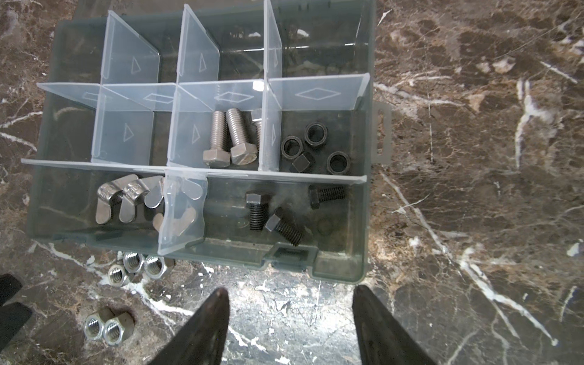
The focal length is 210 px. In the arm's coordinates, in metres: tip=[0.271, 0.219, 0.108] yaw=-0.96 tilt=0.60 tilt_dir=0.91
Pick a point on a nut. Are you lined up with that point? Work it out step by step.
Nut: at (118, 327)
Spot straight below the gripper: (304, 264)
Error right in the picture ≈ -0.201 m
Error up in the picture ≈ -0.080 m
Picture right, in the arm's axes = (cos(yaw), sin(yaw)) = (cos(-0.96), sin(-0.96)) = (0.574, -0.819)
Picture up, in the arm's axes = (-sin(yaw), cos(yaw)) = (0.819, 0.574)
Move = error right × picture right + error up × picture up = -0.201 × (0.574, -0.819) + (-0.080) × (0.819, 0.574) = (-0.181, 0.119) m
New position = tip + move = (0.271, 0.219) + (-0.181, 0.119) = (0.090, 0.338) m
Distance to move = √((-0.181)² + 0.119²) = 0.217 m
Lined up (within 0.02 m)? 0.217 ≥ 0.02, so no
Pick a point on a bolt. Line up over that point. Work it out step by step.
Bolt: at (244, 151)
Spot straight below the gripper: (304, 264)
Error right in the picture ≈ -0.055 m
Error up in the picture ≈ 0.084 m
Picture right, in the arm's axes = (cos(yaw), sin(yaw)) = (cos(-0.96), sin(-0.96)) = (0.574, -0.819)
Picture up, in the arm's axes = (-sin(yaw), cos(yaw)) = (0.819, 0.574)
Move = error right × picture right + error up × picture up = -0.055 × (0.574, -0.819) + 0.084 × (0.819, 0.574) = (0.037, 0.093) m
New position = tip + move = (0.271, 0.219) + (0.037, 0.093) = (0.308, 0.312) m
Distance to move = √(0.037² + 0.093²) = 0.100 m
Lined up before the move (within 0.02 m)? 0.100 ≥ 0.02, so no
